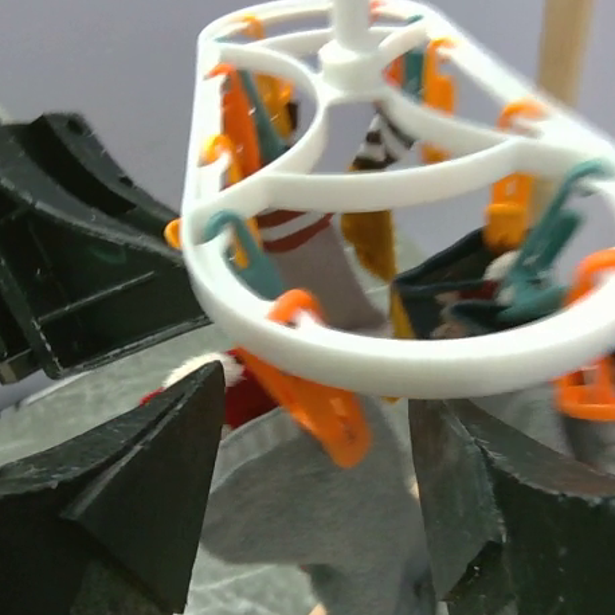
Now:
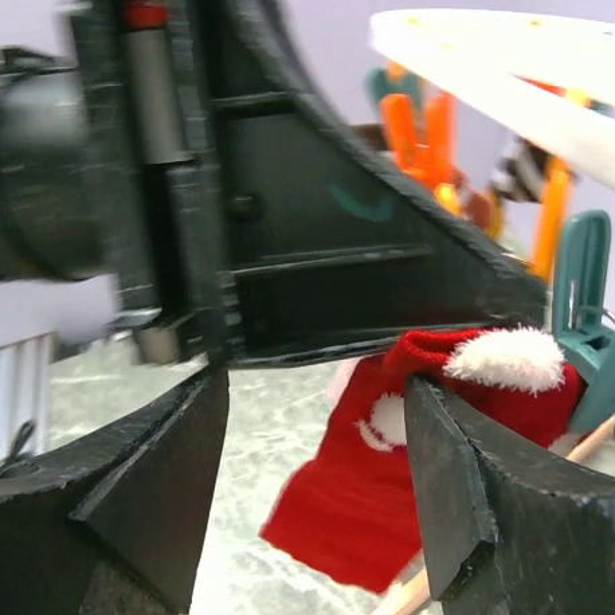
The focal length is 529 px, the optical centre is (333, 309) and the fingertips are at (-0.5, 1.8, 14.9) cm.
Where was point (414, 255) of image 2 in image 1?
[145, 280]
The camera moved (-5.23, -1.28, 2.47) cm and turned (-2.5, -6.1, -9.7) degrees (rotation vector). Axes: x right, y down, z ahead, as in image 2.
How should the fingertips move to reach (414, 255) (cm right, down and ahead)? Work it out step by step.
Match in image 1: (145, 280)
Lens distortion: small
Without the rotation = (145, 280) rotated by (2.5, 6.1, 9.7) degrees = (215, 232)
Parallax in x = 215 - 414 = -199 px
Pixels from centre = 215 - 333 = -118 px
Depth = (focal length * move right - pixels from centre * move ahead) / parallax = (529 * (-5.23) - (-118) * 2.47) / (-199) = (-2766.67 - (-291.46)) / (-199) = -2475.21 / (-199) = 12.4 cm
Right of the camera = (x - centre x) * depth / focal length = (414 - 333) * 12.4 / 529 = 1.9 cm
Down from the camera = (y - centre y) * depth / focal length = (255 - 309) * 12.4 / 529 = -1.3 cm
Offset = (right, down, depth) - fingertips = (1.9, -1.3, 12.4) - (-0.5, 1.8, 14.9) = (2.4, -3.1, -2.5) cm
Between the fingers? no
